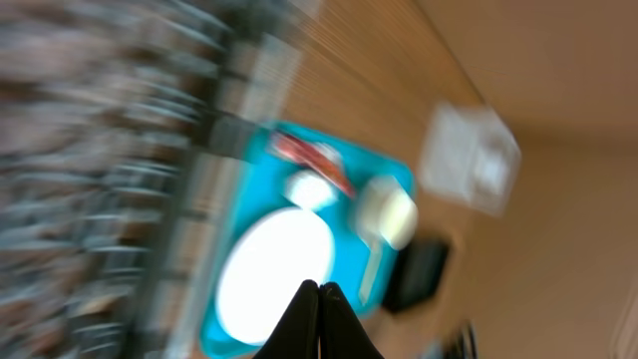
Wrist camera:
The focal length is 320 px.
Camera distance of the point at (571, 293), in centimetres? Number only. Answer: 91.7
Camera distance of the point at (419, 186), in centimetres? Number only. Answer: 72.7
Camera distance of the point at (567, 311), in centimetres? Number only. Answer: 91.7
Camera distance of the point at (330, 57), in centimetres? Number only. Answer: 42.6
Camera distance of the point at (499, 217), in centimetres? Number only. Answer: 106.9
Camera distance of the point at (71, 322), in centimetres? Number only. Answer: 27.0
